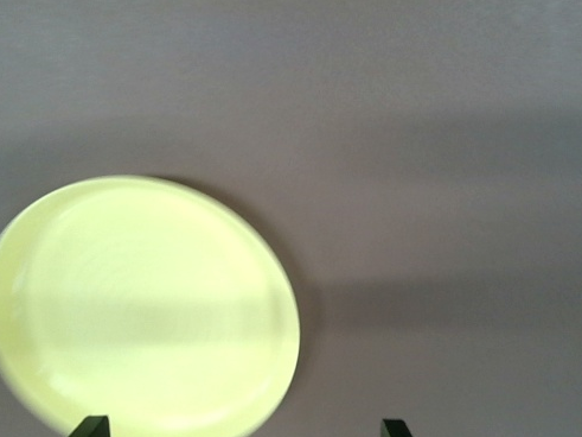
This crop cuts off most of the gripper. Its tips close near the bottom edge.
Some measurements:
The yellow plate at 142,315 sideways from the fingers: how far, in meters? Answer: Maybe 0.072 meters left.
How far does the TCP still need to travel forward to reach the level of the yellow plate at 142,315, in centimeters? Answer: Something like 12.0 centimeters.
